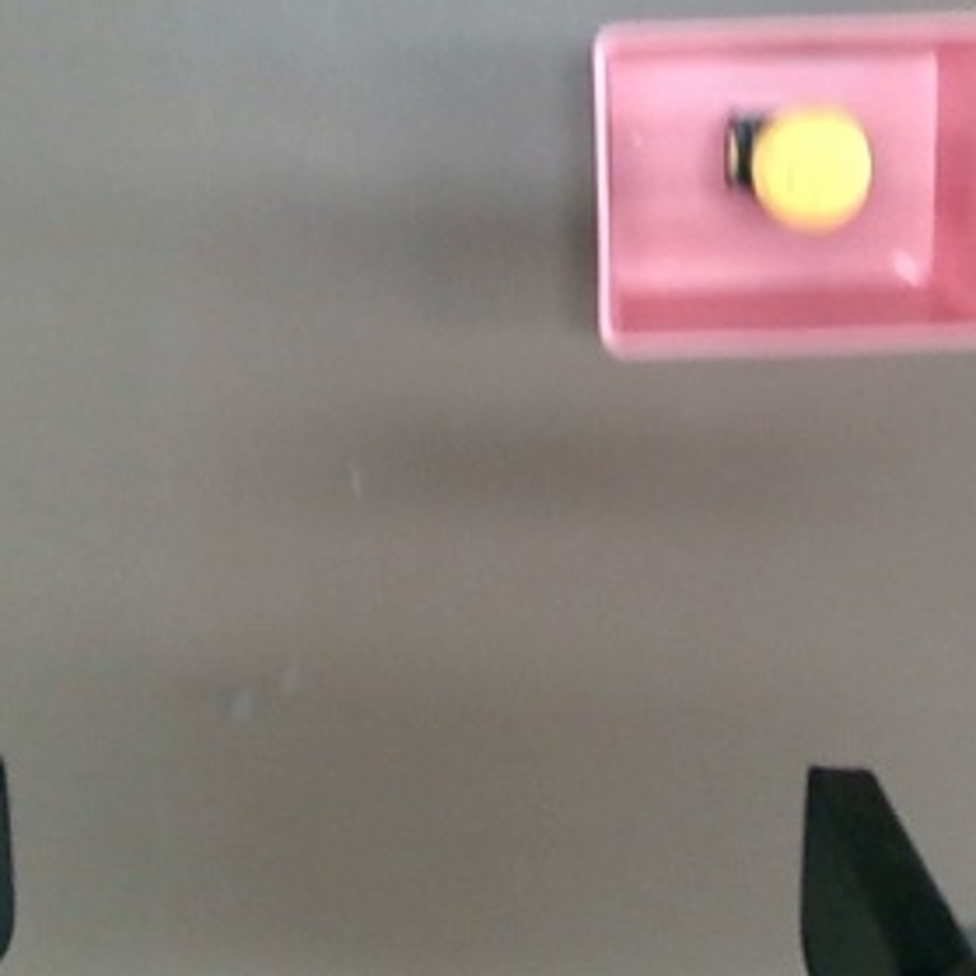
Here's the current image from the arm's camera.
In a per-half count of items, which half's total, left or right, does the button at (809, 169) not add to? left
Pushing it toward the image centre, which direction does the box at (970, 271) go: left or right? left
